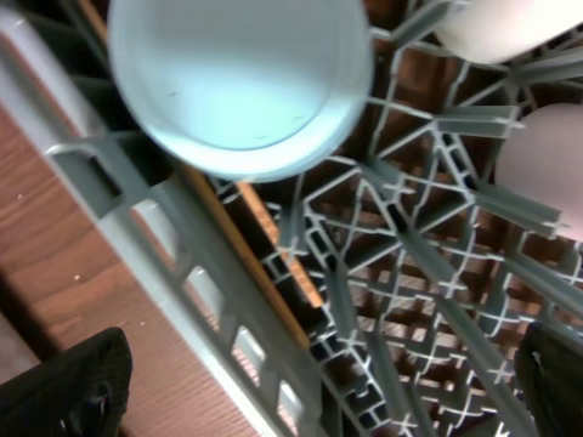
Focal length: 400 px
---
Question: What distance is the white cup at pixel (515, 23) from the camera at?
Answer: It's about 0.165 m away.

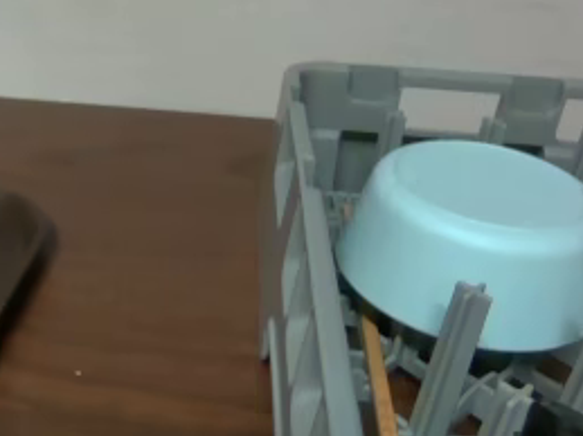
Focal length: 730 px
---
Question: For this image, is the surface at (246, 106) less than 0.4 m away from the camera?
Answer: nope

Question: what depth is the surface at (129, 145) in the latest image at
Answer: I'd say 0.546 m.

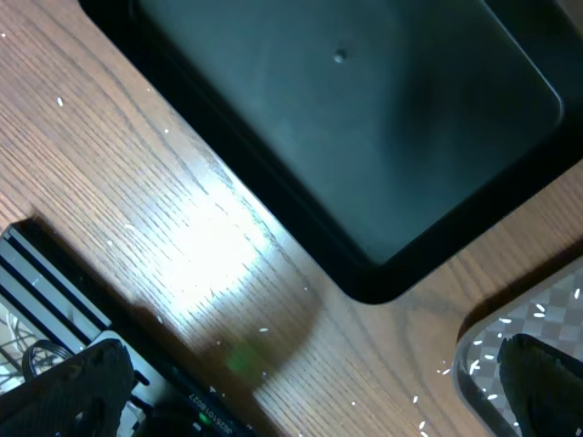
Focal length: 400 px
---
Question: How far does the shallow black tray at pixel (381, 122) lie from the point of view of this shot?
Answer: Depth: 0.253 m.

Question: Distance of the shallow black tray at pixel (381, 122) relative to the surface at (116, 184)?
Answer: Somewhere around 0.195 m.

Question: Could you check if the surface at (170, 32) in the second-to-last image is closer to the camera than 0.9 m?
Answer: yep

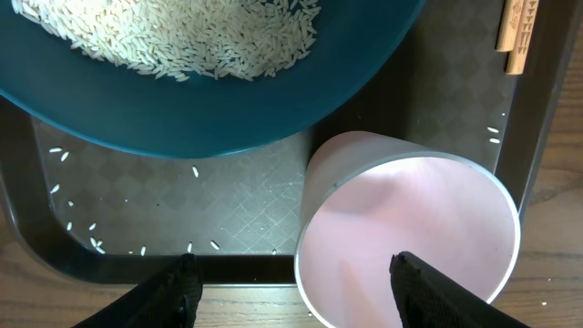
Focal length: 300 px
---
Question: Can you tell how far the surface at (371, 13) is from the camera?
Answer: Approximately 0.127 m.

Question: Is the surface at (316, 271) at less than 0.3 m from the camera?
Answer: yep

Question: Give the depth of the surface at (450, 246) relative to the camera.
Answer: Estimated at 0.127 m.

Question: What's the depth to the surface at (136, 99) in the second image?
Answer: 0.606 m.

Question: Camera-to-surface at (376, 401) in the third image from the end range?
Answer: It's about 0.322 m away.

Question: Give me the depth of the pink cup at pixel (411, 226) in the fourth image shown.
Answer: Close to 0.153 m.

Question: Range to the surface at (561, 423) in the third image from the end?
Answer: It's about 0.095 m away.

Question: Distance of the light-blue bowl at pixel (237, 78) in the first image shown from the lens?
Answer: Approximately 0.148 m.

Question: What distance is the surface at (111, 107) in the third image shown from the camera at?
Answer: Around 0.282 m.

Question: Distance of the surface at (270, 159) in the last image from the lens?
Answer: Estimated at 0.173 m.

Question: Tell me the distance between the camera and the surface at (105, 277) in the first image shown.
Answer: Close to 0.274 m.

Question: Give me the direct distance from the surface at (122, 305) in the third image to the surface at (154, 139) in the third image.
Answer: The distance is about 0.135 m.

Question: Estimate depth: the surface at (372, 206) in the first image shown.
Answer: Depth: 0.248 m.

